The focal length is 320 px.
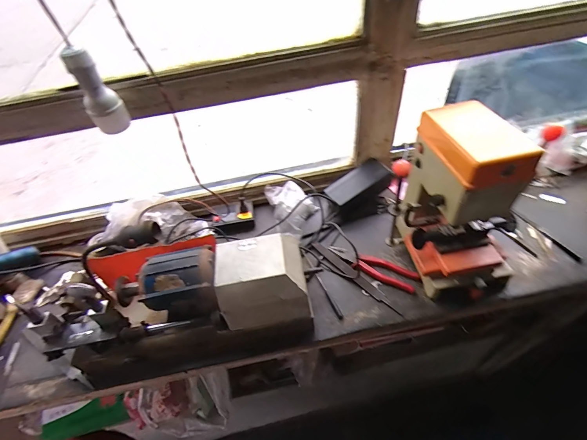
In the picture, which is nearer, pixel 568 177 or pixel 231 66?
pixel 231 66

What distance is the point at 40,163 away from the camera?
709mm

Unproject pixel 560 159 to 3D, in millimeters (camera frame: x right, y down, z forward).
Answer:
(620, -141, 733)

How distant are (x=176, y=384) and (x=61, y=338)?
1.232 ft

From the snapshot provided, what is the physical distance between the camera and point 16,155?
2.232ft

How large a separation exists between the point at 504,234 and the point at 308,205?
42.1cm

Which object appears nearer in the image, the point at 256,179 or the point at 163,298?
the point at 163,298

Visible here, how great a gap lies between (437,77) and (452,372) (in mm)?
1119

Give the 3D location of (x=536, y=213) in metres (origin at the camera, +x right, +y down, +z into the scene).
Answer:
(0.553, -0.014, 0.718)

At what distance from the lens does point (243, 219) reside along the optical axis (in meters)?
0.767

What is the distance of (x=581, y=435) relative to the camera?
1033 mm

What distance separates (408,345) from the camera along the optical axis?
0.910 meters

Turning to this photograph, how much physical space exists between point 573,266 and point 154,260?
0.789 meters

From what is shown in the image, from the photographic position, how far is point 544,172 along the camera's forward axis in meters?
0.742

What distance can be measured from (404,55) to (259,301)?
1.712 ft

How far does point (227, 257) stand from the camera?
53.8cm

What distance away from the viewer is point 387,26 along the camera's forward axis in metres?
0.542

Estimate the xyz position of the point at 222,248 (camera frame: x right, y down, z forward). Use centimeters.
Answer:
(-12.6, 5.0, 55.7)

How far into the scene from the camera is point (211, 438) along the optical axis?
42.78 inches

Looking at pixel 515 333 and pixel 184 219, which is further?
pixel 515 333

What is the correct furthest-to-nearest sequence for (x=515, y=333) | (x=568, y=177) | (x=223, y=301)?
(x=515, y=333) > (x=568, y=177) > (x=223, y=301)

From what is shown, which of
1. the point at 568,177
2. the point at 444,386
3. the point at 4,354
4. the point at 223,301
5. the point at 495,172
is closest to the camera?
the point at 495,172

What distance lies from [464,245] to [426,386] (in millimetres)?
679
